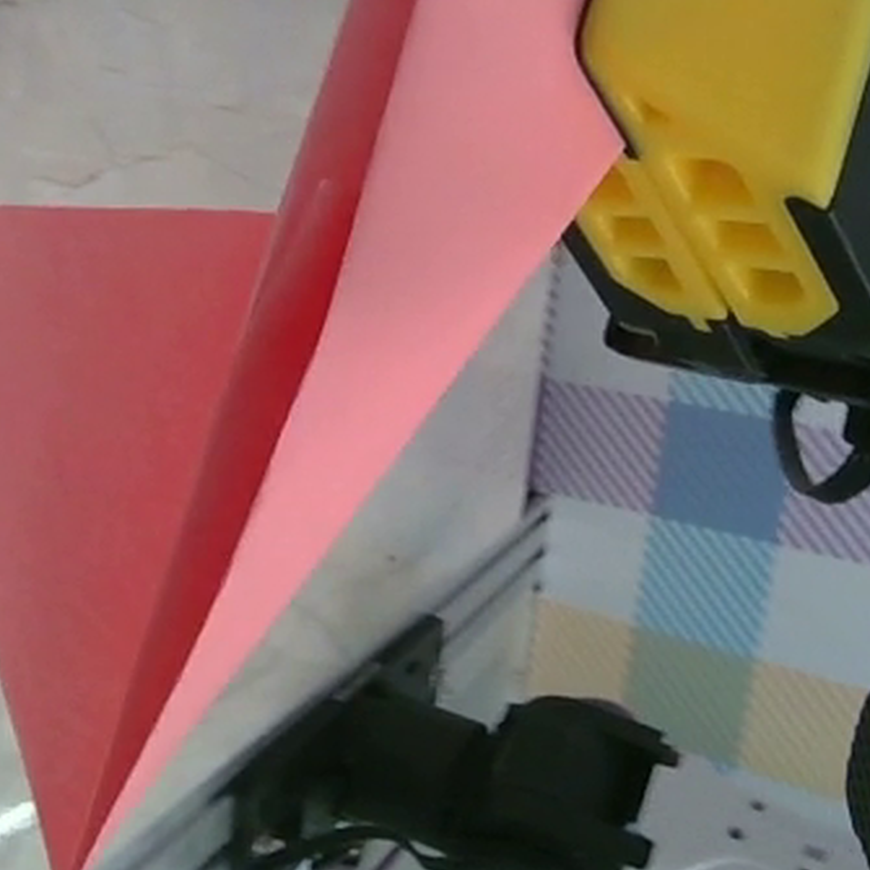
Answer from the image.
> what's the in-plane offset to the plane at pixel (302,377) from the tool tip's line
In the plane normal to the approach direction, the tool must move to align with the plane at pixel (302,377) by 0.5 cm to the left and 2.1 cm up.
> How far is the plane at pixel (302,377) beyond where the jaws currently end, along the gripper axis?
Depth-wise, along the approach, the plane at pixel (302,377) lies in front of the fingers by 3.2 cm.
